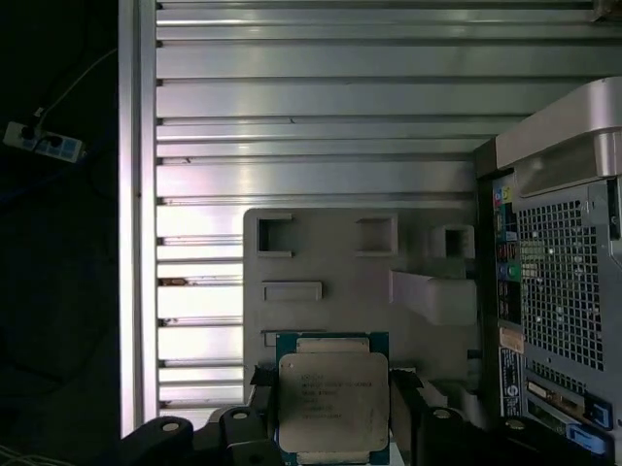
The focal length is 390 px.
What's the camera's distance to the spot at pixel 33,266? Approx. 116.6 centimeters.
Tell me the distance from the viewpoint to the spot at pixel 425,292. Approx. 25.1 centimeters.
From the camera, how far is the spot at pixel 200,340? Approx. 37.4 centimeters.
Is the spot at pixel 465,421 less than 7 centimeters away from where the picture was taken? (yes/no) No.
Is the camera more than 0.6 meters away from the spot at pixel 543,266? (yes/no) No.
